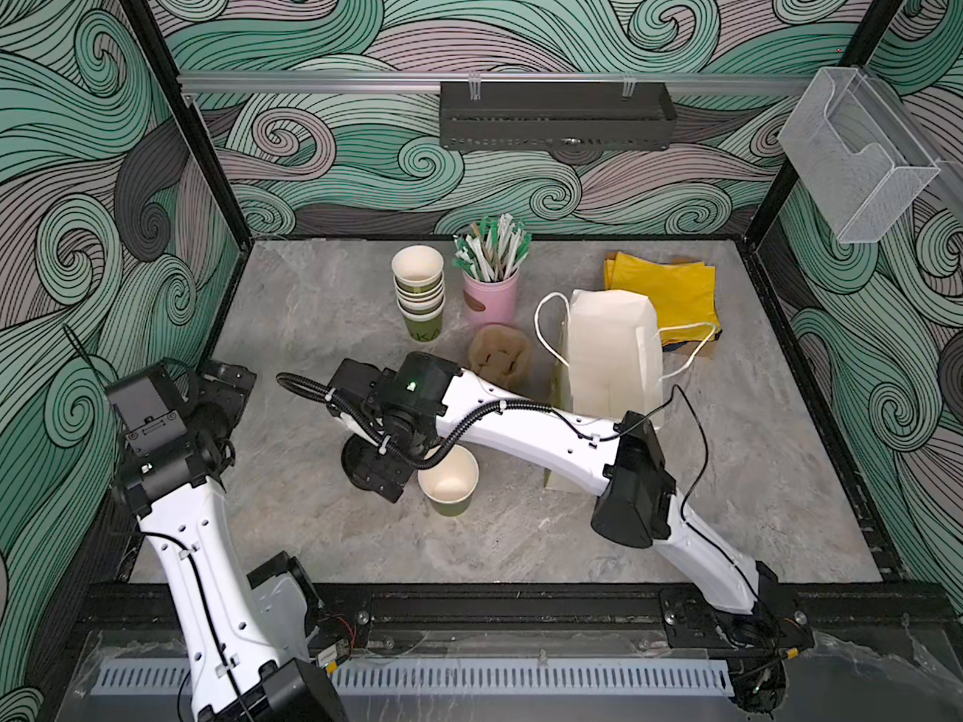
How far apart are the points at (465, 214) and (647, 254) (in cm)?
42.0
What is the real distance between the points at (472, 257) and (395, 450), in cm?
43.3
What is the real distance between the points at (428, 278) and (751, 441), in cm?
62.2
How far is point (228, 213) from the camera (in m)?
1.188
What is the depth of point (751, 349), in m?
1.043
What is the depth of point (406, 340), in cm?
105.5
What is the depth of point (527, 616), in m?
0.763
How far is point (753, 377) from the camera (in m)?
0.999
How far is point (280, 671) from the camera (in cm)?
39.3
